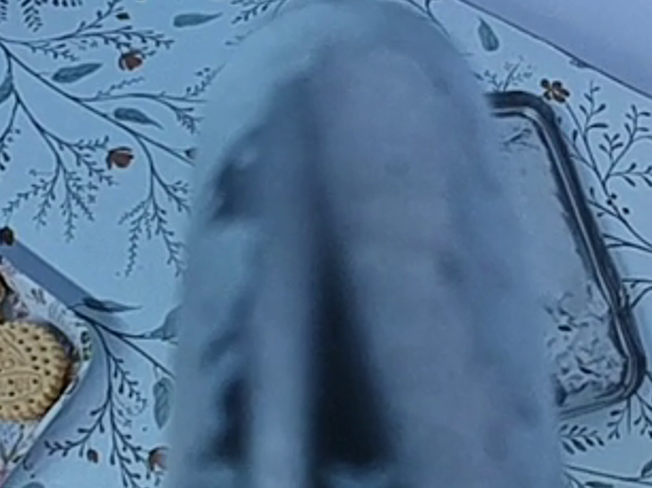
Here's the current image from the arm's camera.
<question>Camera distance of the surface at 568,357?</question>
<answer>Looks like 321 mm.</answer>
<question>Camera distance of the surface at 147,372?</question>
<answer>Looks like 317 mm.</answer>
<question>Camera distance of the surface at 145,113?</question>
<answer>Looks like 394 mm.</answer>
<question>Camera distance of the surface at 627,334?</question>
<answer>Looks like 327 mm.</answer>
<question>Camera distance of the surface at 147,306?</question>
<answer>Looks like 334 mm.</answer>
